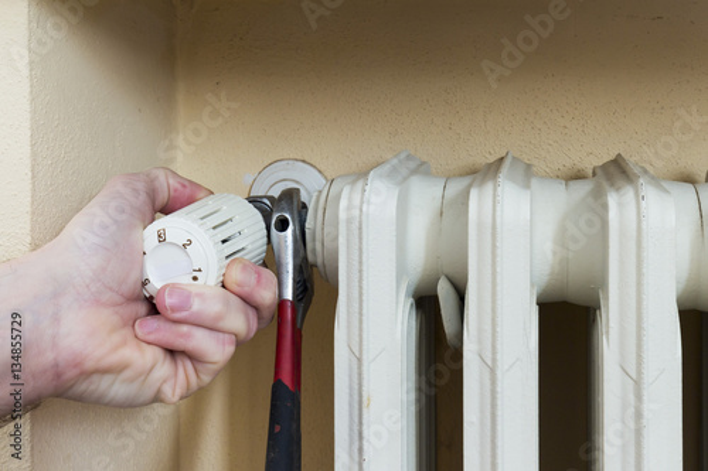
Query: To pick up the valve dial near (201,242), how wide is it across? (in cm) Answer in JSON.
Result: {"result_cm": 4.6}
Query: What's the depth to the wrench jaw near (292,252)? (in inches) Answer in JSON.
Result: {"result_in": 22.2}
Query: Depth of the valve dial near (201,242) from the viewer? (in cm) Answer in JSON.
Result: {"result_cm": 52.0}
